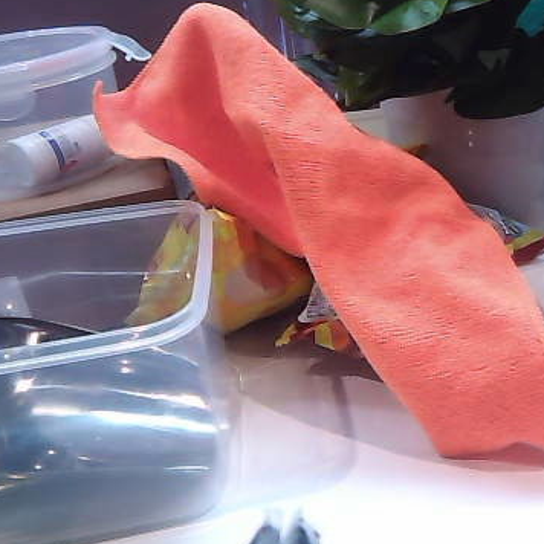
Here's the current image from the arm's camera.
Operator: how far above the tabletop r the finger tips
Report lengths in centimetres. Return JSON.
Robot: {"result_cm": 16}
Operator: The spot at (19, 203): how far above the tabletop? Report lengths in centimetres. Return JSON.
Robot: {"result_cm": 9}
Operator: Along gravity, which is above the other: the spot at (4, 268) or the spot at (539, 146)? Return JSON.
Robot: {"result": "spot at (539, 146)"}
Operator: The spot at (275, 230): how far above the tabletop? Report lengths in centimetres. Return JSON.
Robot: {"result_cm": 8}
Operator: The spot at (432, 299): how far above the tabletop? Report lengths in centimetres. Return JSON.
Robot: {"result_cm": 7}
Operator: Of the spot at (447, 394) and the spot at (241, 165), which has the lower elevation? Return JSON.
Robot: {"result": "spot at (447, 394)"}
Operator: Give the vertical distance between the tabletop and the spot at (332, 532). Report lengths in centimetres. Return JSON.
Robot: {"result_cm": 0}
